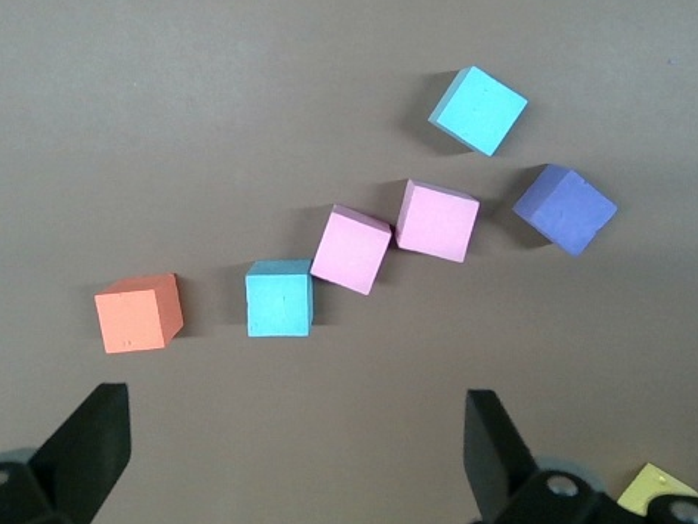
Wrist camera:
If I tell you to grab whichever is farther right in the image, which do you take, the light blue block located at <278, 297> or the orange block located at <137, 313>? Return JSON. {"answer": "the light blue block"}
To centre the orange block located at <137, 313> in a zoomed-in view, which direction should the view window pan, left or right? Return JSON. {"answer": "left"}
